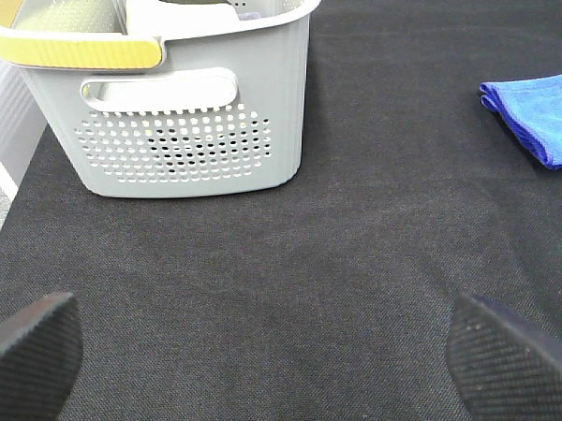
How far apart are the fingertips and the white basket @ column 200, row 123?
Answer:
30.2 cm
